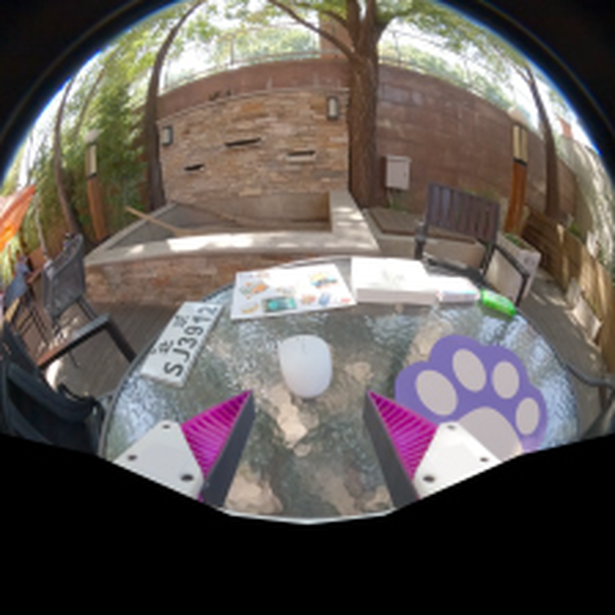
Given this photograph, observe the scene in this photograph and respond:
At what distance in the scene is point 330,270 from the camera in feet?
1.611

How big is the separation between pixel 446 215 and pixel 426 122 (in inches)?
94.68

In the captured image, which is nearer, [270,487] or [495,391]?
[270,487]

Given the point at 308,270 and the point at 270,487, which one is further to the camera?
the point at 308,270

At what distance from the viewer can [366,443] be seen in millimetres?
215

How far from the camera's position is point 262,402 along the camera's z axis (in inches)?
10.24

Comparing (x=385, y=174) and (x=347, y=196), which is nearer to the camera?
(x=347, y=196)

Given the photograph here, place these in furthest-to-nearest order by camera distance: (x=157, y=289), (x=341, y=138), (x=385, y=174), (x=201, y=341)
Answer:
(x=385, y=174)
(x=341, y=138)
(x=157, y=289)
(x=201, y=341)

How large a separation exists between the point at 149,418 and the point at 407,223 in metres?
2.575

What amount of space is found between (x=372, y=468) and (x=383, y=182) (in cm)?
334.7

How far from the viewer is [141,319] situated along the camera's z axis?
1.541m

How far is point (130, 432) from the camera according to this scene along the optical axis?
0.201 meters

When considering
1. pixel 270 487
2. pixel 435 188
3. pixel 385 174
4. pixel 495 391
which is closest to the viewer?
pixel 270 487

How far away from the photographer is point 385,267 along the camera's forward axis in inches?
17.69

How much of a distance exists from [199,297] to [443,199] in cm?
168.3

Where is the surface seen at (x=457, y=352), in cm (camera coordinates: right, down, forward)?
(22.1, 6.8, 30.1)

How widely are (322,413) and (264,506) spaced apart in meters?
0.125

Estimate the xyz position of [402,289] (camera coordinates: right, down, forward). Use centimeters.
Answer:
(16.2, -2.9, 39.2)

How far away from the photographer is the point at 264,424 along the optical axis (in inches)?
9.36

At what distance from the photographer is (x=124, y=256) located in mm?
1395

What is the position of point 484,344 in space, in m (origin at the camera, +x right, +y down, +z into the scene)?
(0.287, 0.062, 0.308)

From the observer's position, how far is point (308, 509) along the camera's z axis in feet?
0.524

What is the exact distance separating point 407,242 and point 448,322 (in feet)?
6.105
